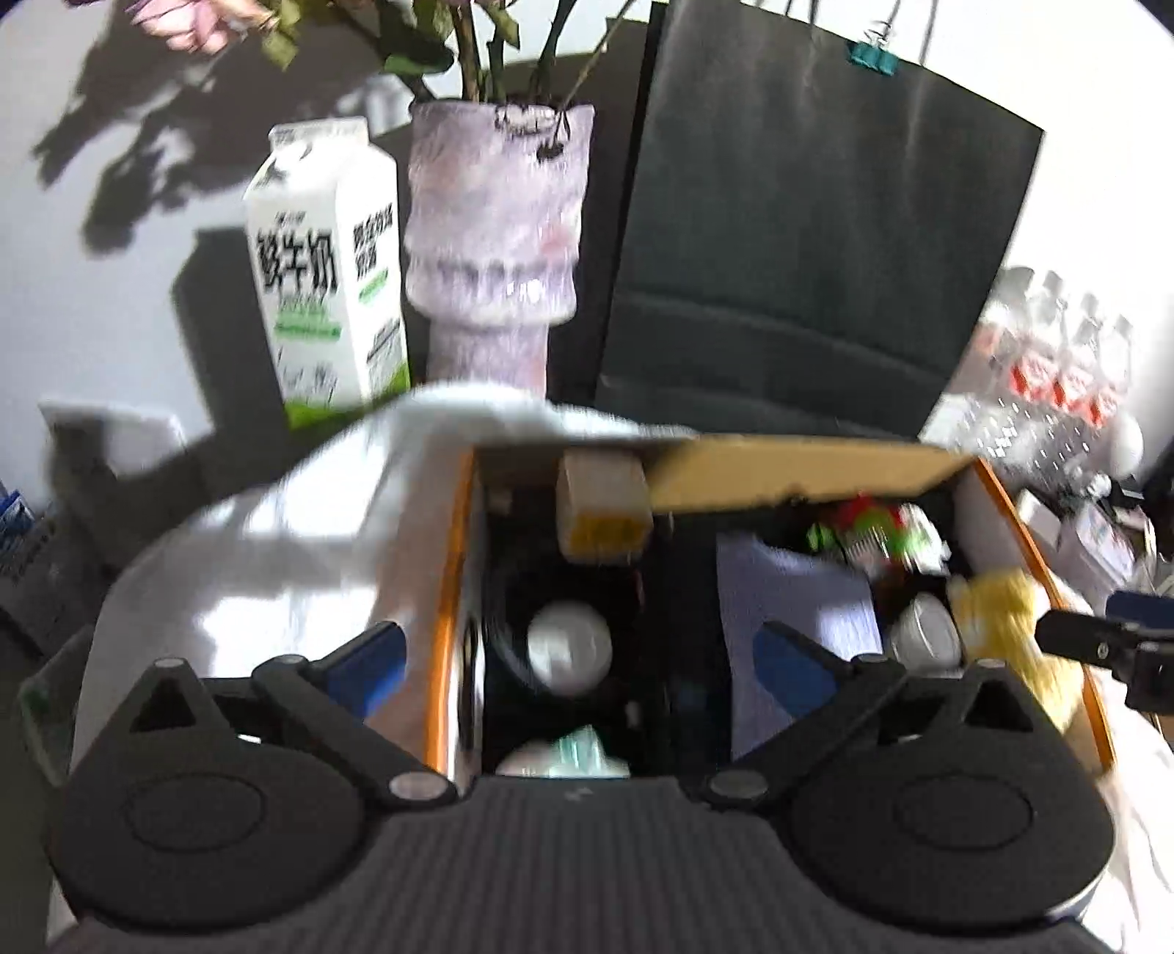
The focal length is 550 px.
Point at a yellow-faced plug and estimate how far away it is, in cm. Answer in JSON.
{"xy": [604, 507], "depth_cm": 24.5}
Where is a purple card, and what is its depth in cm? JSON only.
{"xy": [800, 610], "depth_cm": 23.1}
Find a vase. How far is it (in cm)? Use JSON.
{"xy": [500, 235], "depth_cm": 29.7}
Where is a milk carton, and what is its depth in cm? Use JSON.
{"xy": [327, 272], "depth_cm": 27.1}
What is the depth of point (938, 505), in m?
0.309
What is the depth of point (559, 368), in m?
0.403
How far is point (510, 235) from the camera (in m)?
0.299
